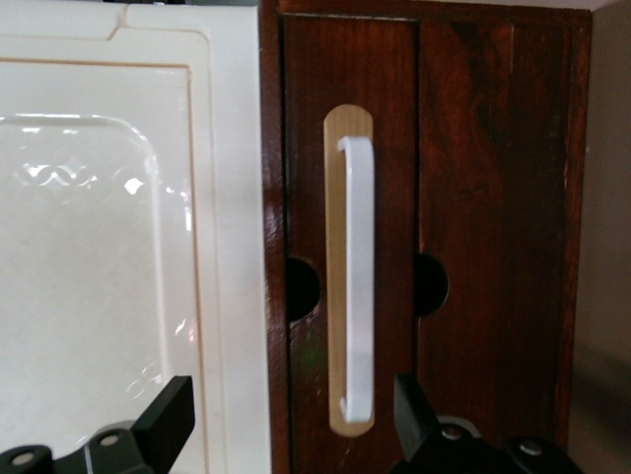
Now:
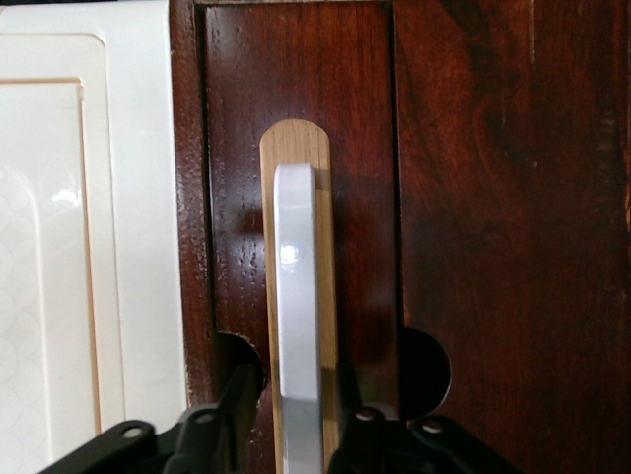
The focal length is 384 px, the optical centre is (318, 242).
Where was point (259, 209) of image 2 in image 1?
[321, 169]
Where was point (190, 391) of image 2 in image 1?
[269, 299]
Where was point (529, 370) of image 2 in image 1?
[499, 283]
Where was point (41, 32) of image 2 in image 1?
[161, 29]
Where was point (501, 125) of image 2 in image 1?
[488, 116]
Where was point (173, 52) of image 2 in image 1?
[261, 49]
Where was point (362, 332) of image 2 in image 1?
[390, 256]
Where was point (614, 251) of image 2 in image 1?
[556, 204]
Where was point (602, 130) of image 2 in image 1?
[552, 122]
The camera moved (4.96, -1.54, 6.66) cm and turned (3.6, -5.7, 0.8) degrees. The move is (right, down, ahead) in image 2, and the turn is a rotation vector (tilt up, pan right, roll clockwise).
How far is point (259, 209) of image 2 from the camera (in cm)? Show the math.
Match in image 1: (321, 169)
Lens distortion: small
Corrected for the turn = (321, 169) rotated by (-3.6, 5.7, -0.8) degrees = (358, 193)
Disparity in x = 358 - 259 = 99 px
Pixels from centre = 358 - 318 = 40 px
Depth = (focal length * move right - pixels from centre * move ahead) / disparity = (384 * 4.96 - 40 * 6.66) / 99 = (1904.64 - 266.4) / 99 = 1638.24 / 99 = 16.5 cm
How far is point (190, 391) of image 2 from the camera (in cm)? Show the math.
Match in image 1: (269, 299)
Lens distortion: small
Corrected for the turn = (269, 299) rotated by (-3.6, 5.7, -0.8) degrees = (308, 324)
Disparity in x = 308 - 190 = 118 px
Pixels from centre = 308 - 318 = -10 px
Depth = (focal length * move right - pixels from centre * move ahead) / disparity = (384 * 4.96 - (-10) * 6.66) / 118 = (1904.64 - (-66.6)) / 118 = 1971.24 / 118 = 16.7 cm
